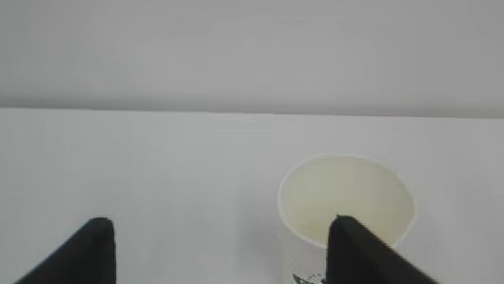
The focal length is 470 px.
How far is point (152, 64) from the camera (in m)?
0.543
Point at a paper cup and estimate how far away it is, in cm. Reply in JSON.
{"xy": [328, 187], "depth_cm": 35.1}
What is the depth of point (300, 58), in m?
0.532
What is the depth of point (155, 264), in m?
0.400
